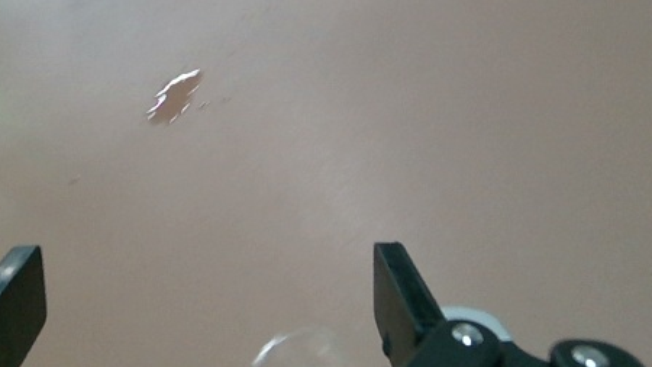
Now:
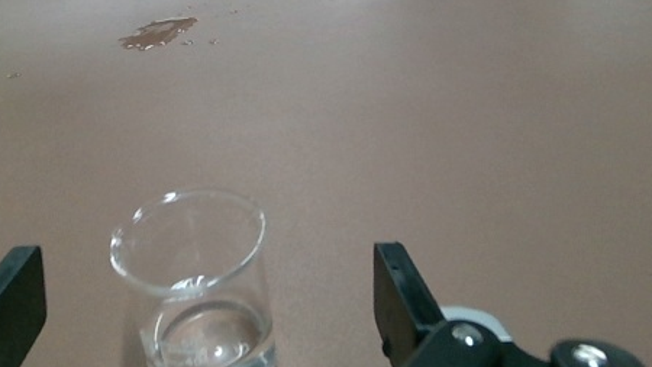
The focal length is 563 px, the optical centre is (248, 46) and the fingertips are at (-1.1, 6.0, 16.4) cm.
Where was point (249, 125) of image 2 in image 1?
[287, 194]
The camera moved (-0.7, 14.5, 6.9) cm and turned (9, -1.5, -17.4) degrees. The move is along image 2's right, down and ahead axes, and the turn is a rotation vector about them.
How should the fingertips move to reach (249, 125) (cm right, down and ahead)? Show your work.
Same point in image 1: (287, 194)
Lens distortion: small
With the camera's turn undone = (287, 194) rotated by (-9, 1.5, 17.4) degrees = (242, 300)
Shift in y = 300 − 125 = 175 px
Pixels from centre = 300 − 46 = 254 px
Depth = (focal length × move down − pixels from centre × move ahead) ÷ shift = (563 × 14.5 − 254 × 6.9) ÷ 175 = (8163.5 − 1752.6) ÷ 175 = 6410.9 ÷ 175 = 36.6 cm
Right of the camera = (x − centre x) × depth ÷ focal length = (249 − 248) × 36.6 ÷ 563 = 0.1 cm
Down from the camera = (y − centre y) × depth ÷ focal length = (125 − 46) × 36.6 ÷ 563 = 5.1 cm
Offset = (right, down, depth) − fingertips = (0.1, 5.1, 36.6) − (-1.1, 6.0, 16.4) = (1.2, -0.9, 20.2) cm
Between the fingers? no
